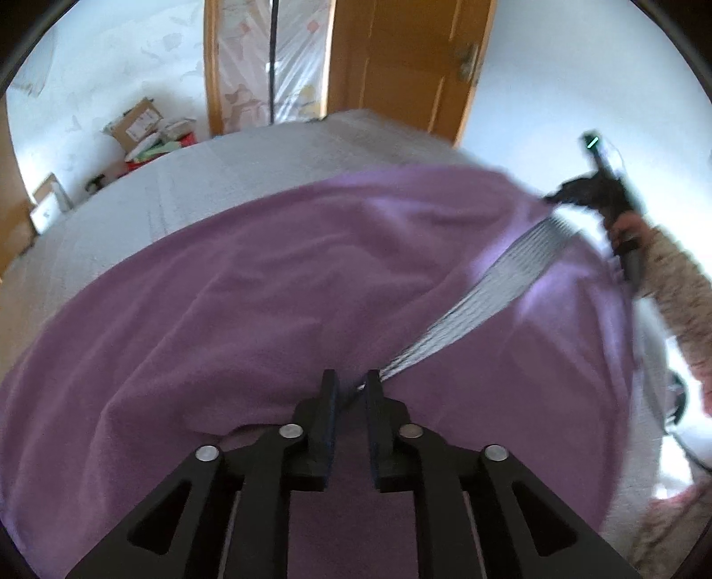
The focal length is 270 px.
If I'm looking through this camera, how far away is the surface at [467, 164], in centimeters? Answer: 37.4
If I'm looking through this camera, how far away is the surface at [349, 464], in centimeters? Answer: 11.1
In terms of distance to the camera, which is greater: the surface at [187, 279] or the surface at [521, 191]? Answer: surface at [521, 191]
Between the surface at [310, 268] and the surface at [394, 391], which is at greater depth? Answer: surface at [310, 268]
